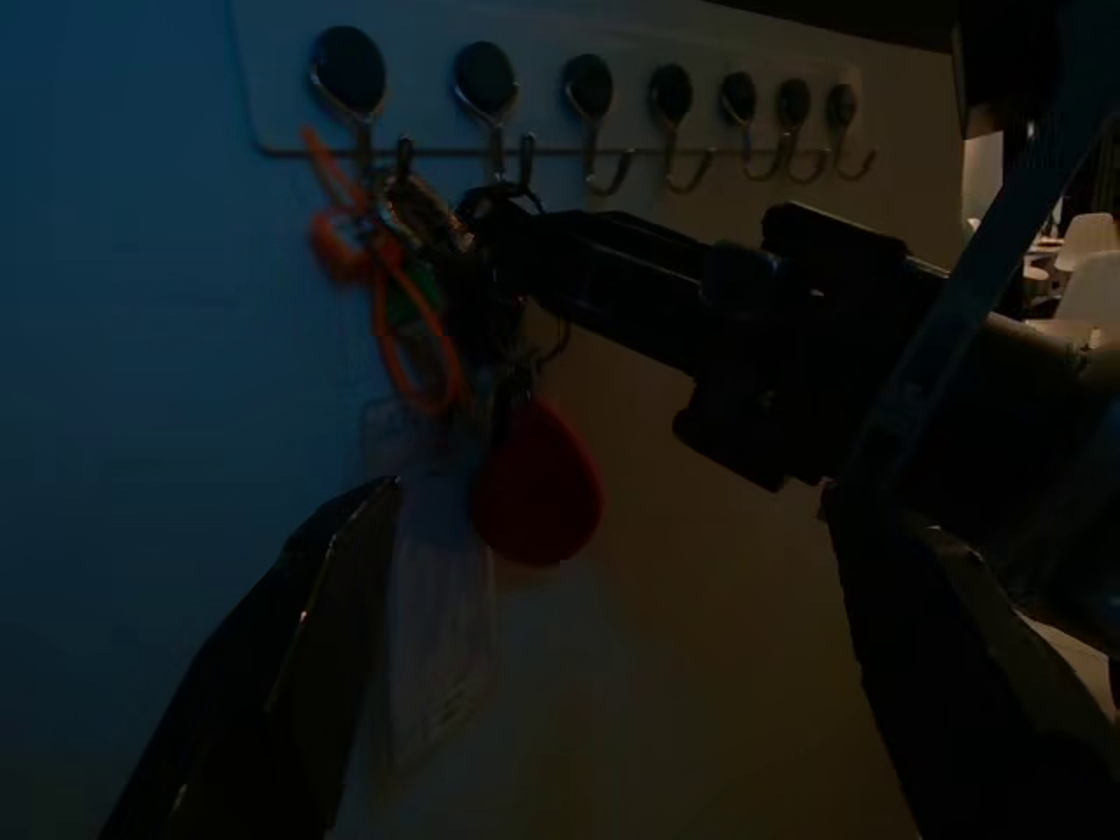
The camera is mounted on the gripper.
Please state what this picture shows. The picture shows a dimly lit wall-mounted row of hooks with several items hanging from it, while dark mechanical gripper parts extend into view.
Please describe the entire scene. A row of metal hooks with dark round tops is mounted on a pale wall, and an orange cord and other small items hang from the hooks at the left. Dark gripper jaws and a mechanical arm occupy much of the foreground. The lighting is dim, with a blue tint on the left, and white chairs are visible in the background at the right.
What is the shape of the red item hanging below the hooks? A rounded teardrop.
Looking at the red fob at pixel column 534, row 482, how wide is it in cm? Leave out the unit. 4
